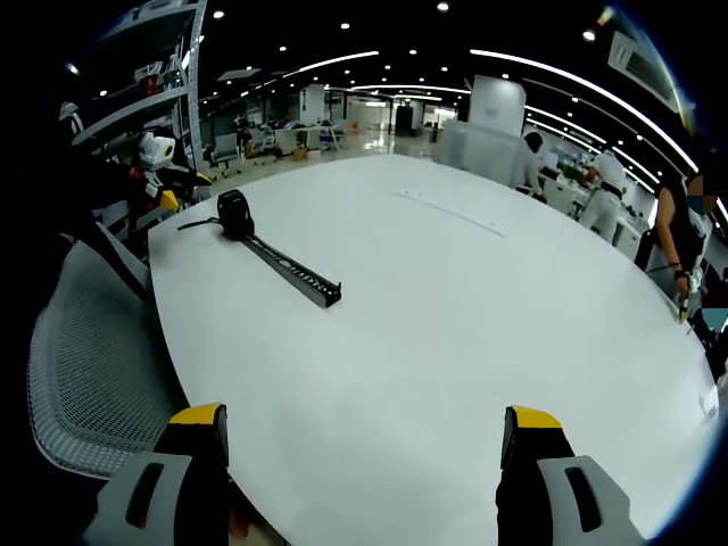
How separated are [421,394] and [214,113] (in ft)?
19.96

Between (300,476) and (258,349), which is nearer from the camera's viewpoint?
(300,476)

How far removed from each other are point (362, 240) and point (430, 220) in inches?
7.04

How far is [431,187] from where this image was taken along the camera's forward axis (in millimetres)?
677

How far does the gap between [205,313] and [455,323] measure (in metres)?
0.31

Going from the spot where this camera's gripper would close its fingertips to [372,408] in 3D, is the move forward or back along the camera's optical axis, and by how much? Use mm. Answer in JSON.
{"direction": "forward", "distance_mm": 65}

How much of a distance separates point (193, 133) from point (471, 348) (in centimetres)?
133.1

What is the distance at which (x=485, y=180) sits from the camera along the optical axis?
0.89 meters

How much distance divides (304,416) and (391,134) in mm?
6382

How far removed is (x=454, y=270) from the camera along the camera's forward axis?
0.35 metres

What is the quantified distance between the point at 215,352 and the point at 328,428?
0.480 ft

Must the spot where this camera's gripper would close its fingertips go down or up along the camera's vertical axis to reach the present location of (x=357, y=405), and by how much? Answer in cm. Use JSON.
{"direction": "down", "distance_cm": 3.9}

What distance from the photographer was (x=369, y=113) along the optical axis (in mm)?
4839

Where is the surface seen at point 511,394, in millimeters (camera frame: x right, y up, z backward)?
(149, -109, -200)

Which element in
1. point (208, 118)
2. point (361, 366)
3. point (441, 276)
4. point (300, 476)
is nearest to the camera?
point (300, 476)

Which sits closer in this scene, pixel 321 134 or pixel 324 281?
pixel 324 281

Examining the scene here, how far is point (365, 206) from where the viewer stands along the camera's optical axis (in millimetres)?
512

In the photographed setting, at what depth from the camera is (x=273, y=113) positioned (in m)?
4.25

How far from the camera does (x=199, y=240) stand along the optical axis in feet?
1.29

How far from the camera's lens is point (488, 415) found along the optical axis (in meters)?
0.18

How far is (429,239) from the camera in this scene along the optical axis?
0.41 metres

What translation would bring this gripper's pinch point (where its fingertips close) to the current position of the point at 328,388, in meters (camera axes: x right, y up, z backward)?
(-0.039, -0.028, -0.077)

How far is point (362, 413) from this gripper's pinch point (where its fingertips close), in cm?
7.6

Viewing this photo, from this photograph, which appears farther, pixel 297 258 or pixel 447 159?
pixel 447 159

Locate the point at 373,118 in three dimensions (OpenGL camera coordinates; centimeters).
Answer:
(15.9, 427.4, -494.9)

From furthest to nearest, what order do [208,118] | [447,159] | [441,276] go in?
[208,118], [447,159], [441,276]

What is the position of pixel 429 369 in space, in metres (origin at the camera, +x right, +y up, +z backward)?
(0.061, -0.079, -0.223)
